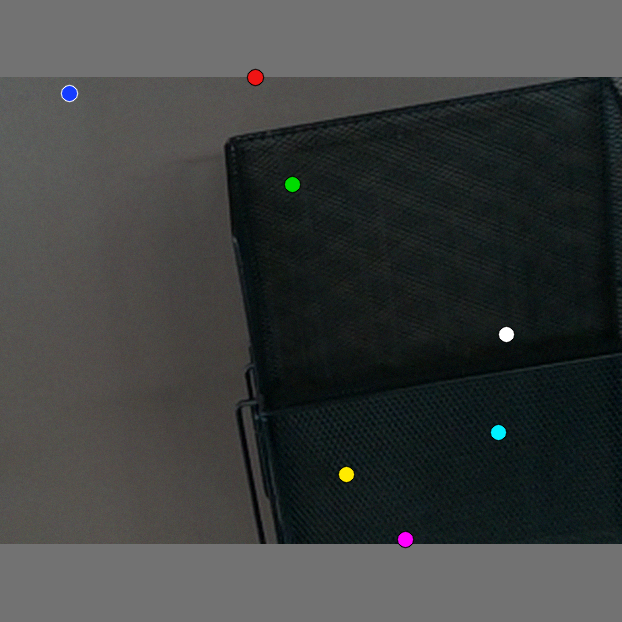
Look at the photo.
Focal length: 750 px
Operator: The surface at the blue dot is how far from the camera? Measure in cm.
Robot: around 48.2 cm
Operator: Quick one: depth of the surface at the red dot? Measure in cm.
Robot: around 49.1 cm
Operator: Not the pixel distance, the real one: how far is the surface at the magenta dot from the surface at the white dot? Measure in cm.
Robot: around 16.6 cm
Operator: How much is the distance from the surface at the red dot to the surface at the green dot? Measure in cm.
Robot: around 7.3 cm
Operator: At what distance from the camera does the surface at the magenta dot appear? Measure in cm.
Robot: around 55.9 cm
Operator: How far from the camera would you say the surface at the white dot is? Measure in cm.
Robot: around 53.8 cm
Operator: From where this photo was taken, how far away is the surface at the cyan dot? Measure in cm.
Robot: around 54.8 cm
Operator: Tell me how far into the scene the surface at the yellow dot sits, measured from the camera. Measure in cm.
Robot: around 54.7 cm
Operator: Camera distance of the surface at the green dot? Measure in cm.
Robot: around 50.5 cm
